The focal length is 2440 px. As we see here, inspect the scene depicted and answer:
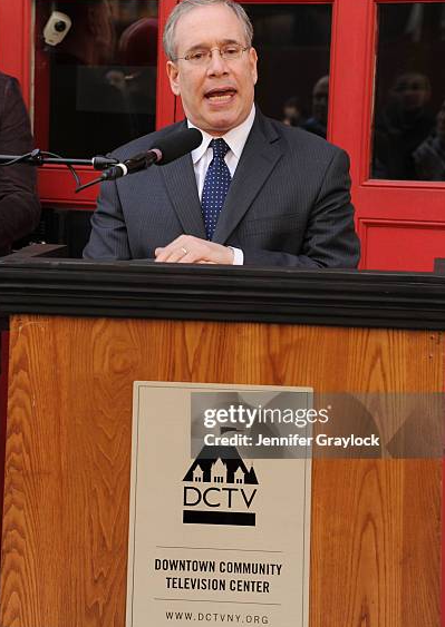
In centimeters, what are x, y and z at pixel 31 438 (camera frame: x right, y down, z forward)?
(-31, 20, 393)

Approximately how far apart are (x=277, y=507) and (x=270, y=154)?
174 cm

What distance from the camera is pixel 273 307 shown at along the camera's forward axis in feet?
12.4

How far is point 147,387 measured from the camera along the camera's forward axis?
3.85 metres

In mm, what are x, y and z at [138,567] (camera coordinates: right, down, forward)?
(-132, 403, 3866)

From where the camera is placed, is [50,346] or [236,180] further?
[236,180]

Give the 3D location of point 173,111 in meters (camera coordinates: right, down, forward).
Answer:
(-0.15, -0.62, 7.46)

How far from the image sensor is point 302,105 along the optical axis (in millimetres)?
7772

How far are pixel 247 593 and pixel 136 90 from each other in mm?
3946

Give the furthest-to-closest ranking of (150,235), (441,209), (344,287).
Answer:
(441,209) → (150,235) → (344,287)

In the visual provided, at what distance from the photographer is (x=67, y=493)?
12.9 feet

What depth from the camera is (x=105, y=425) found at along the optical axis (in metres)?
3.88

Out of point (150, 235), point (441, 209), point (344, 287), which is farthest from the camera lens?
point (441, 209)

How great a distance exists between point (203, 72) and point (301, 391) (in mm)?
1705

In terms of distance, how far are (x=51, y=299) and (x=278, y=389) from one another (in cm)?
39

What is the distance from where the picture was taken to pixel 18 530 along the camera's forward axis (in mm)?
3956

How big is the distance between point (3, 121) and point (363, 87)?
3.42ft

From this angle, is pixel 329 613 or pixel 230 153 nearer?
pixel 329 613

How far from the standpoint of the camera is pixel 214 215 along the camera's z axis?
209 inches

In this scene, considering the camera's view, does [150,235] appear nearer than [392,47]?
Yes

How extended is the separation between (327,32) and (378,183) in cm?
49

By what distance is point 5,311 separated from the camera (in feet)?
13.0

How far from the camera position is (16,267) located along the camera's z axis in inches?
155
